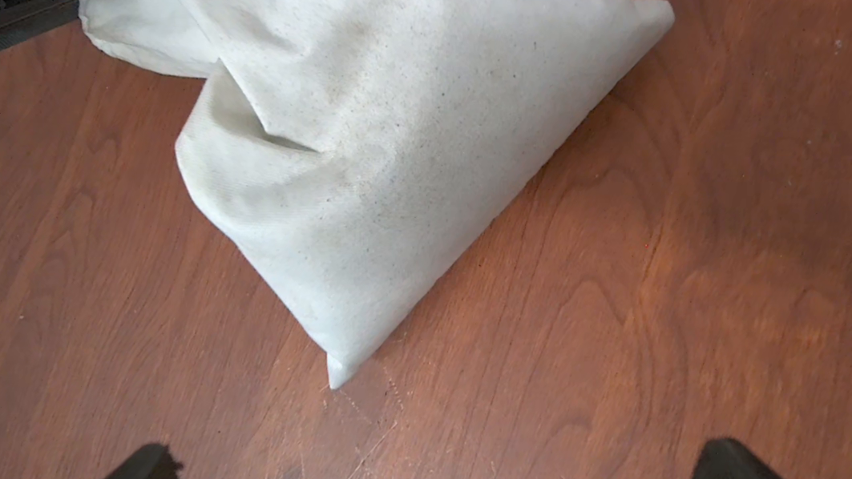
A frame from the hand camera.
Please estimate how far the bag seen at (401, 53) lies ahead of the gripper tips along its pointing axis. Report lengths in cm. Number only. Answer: 10.9
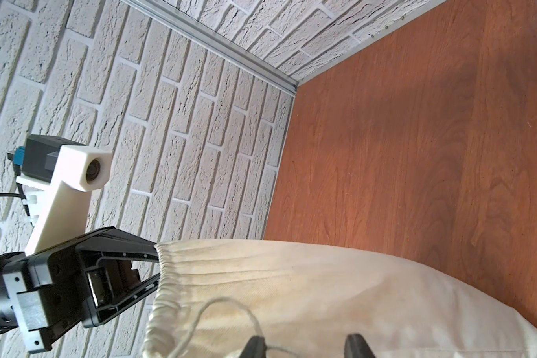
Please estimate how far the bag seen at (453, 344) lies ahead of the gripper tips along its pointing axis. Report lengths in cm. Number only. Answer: 6.7
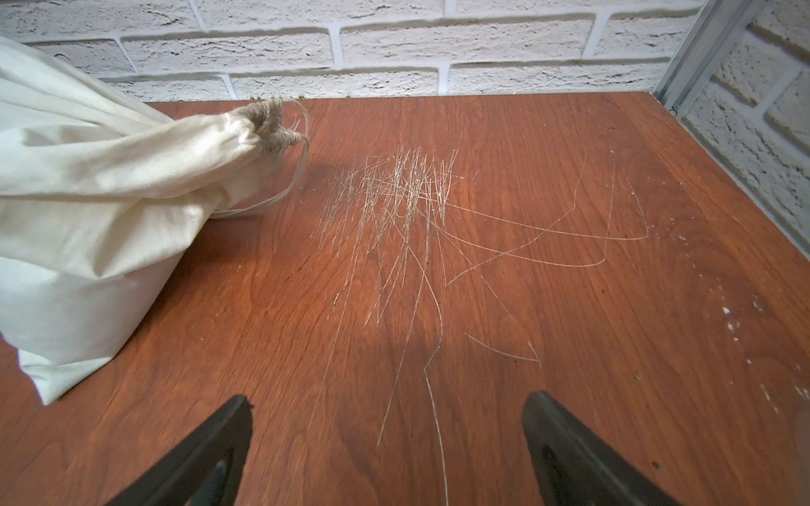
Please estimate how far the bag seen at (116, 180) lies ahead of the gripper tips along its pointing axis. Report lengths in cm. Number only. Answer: 6.8
